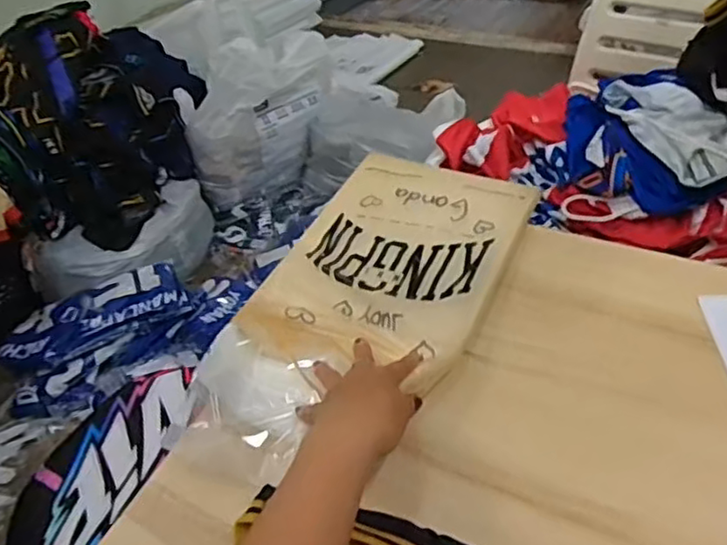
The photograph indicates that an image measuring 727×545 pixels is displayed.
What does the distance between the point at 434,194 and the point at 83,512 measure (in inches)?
22.14

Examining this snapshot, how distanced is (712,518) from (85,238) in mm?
1559

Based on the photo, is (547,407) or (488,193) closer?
(547,407)

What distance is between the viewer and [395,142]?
1908mm

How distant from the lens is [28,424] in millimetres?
1423

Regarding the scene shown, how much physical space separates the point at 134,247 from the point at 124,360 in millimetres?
358

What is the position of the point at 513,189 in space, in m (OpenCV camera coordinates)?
(0.174, -0.096, 0.772)

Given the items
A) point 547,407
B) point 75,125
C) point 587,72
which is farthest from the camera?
point 75,125

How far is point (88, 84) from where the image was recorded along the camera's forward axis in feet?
5.617

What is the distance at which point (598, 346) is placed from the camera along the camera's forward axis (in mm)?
614

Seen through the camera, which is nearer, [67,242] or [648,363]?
[648,363]

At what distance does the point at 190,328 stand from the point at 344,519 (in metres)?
1.231

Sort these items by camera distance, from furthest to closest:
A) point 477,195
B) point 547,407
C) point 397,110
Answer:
point 397,110 > point 477,195 > point 547,407

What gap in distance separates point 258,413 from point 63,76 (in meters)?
1.406

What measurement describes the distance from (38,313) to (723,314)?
149.4 centimetres

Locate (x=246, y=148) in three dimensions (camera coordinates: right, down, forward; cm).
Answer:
(-34.4, -36.7, 195.8)

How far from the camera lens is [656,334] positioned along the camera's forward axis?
61.0 centimetres

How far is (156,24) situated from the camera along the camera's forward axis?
6.905ft

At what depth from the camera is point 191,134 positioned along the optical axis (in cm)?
192.1

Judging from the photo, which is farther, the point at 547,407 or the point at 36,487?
the point at 36,487

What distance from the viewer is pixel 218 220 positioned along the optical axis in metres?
1.964

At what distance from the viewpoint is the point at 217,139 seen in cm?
194.4

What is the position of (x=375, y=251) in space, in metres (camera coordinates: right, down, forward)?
(0.013, -0.023, 0.715)
